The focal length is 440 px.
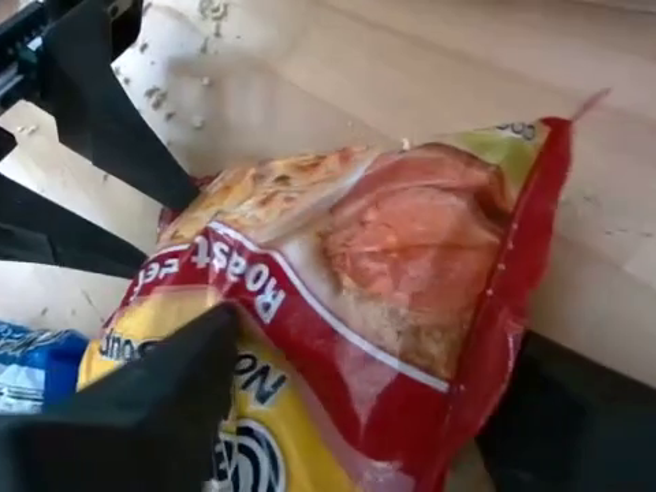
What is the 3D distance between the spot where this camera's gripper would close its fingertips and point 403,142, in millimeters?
57

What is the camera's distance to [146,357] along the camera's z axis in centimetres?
7.1

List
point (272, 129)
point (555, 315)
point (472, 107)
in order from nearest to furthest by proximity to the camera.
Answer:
1. point (555, 315)
2. point (472, 107)
3. point (272, 129)

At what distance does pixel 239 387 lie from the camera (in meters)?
0.09

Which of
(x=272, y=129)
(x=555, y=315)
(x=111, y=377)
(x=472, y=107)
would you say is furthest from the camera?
(x=272, y=129)

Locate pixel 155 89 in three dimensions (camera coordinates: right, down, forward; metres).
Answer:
(-0.084, -0.075, 0.208)

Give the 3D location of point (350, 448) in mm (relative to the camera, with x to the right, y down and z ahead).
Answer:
(4, 36, 78)

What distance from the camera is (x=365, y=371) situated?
0.260ft

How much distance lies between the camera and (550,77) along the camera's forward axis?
11.6cm

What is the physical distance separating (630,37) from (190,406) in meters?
0.13

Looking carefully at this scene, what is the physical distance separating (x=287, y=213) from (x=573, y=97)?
76 mm

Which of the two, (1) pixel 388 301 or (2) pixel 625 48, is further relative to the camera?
(2) pixel 625 48

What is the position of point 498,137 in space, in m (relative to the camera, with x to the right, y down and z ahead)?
(0.034, -0.021, 0.090)

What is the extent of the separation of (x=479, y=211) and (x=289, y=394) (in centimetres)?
5.1

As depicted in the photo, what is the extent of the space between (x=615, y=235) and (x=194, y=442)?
0.10 meters

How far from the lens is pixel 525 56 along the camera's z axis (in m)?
0.12

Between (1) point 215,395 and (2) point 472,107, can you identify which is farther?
(2) point 472,107

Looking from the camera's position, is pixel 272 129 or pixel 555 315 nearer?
pixel 555 315

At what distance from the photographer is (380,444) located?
0.251 ft

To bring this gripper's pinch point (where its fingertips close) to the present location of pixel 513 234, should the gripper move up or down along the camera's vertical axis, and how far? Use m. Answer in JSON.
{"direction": "up", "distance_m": 0.021}

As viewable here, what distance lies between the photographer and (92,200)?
0.20m

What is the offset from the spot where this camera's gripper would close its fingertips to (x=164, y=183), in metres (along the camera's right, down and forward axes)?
(-0.060, -0.041, 0.041)

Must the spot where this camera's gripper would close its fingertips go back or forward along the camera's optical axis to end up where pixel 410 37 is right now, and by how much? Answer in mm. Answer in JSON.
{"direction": "forward", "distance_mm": 32}

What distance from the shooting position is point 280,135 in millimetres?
157

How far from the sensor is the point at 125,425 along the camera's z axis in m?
0.05

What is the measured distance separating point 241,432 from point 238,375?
0.038ft
